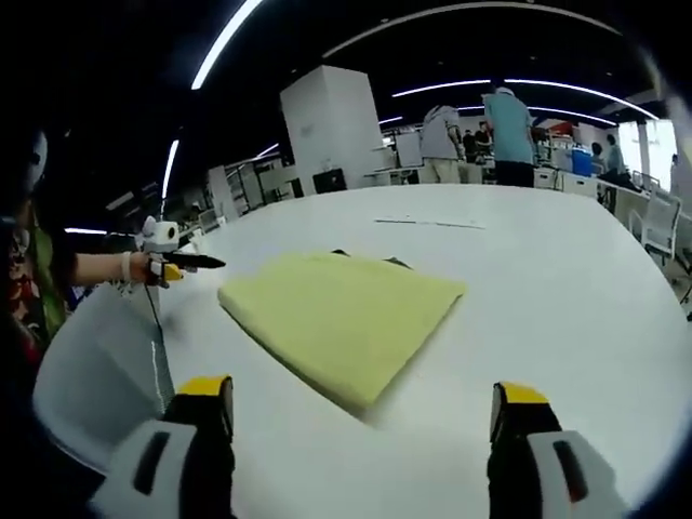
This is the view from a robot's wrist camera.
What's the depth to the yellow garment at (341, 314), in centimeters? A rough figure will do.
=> 25
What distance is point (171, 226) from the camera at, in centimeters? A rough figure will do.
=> 34
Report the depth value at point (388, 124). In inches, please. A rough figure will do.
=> 193
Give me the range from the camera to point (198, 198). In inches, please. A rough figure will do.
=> 177
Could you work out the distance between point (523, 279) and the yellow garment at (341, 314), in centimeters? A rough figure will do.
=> 23
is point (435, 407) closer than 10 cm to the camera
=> no
